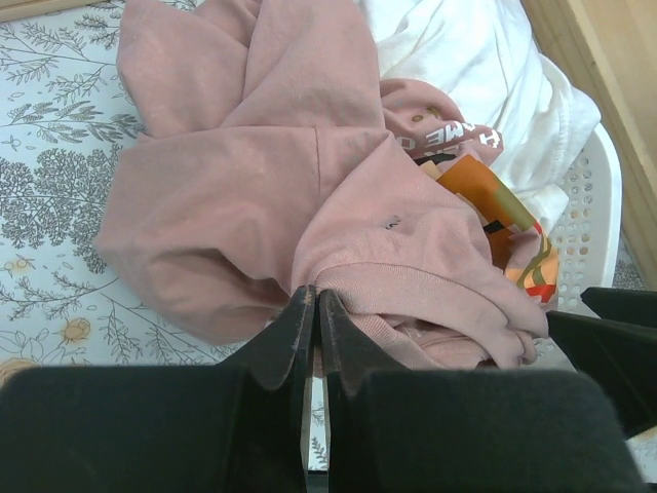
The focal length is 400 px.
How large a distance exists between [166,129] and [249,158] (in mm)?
64

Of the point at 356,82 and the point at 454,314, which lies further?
the point at 356,82

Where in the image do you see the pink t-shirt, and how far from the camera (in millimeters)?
[258, 175], 220 millimeters

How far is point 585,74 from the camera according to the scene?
0.404 m

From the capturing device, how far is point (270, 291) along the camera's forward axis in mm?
243

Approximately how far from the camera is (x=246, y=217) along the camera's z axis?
0.221 metres

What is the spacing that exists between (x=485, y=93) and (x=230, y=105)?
17.4 centimetres

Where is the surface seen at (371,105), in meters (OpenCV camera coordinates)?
(0.029, -0.083, 0.230)

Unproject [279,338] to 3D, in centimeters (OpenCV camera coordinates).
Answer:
(-1.0, 2.1, 9.5)

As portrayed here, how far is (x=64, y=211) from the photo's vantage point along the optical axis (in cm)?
32.5

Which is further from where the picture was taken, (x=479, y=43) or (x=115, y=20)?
(x=115, y=20)

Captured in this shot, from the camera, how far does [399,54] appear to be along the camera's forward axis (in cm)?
25.3

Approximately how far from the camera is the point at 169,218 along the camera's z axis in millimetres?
219

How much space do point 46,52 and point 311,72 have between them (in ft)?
0.836

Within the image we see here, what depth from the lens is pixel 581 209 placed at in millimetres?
362

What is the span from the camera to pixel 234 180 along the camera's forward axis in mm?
219

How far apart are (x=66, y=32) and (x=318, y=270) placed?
13.20 inches

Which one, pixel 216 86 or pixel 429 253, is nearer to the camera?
pixel 429 253
